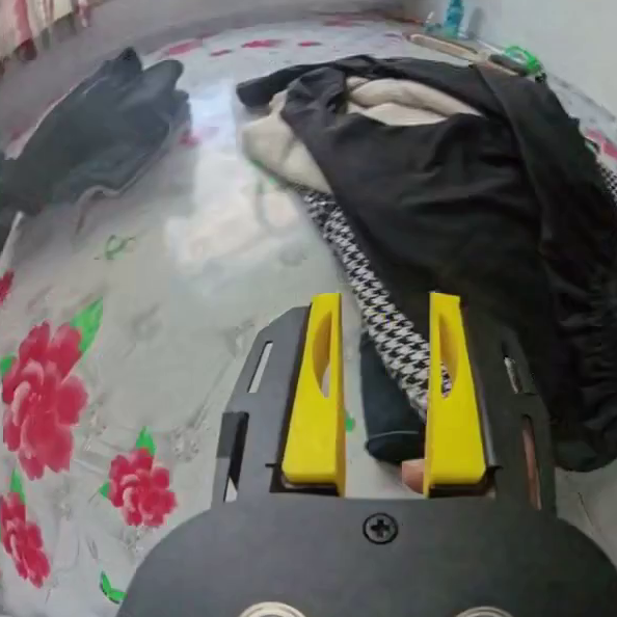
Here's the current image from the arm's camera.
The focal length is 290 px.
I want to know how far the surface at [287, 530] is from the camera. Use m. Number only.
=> 0.047
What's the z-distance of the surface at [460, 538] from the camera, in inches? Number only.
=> 1.5
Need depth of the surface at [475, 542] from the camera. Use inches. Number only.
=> 1.4
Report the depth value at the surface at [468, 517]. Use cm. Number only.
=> 4.0
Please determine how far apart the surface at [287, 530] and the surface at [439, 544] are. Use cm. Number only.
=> 2.8
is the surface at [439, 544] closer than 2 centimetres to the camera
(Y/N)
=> N
